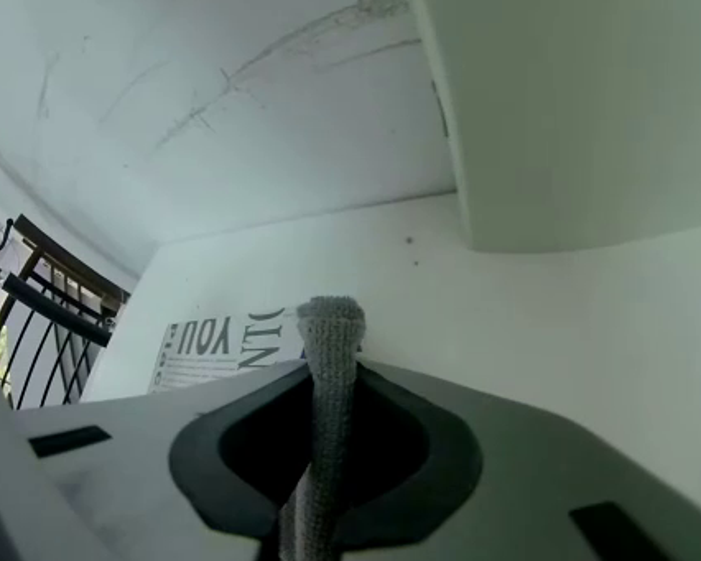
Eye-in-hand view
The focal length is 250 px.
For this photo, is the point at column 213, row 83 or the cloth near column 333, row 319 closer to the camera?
cloth near column 333, row 319

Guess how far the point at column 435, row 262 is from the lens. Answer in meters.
0.166

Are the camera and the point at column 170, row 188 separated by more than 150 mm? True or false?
true

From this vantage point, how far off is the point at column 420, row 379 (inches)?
3.6

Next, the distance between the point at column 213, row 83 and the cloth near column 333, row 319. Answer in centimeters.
17.4

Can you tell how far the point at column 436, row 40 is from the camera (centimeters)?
5.9

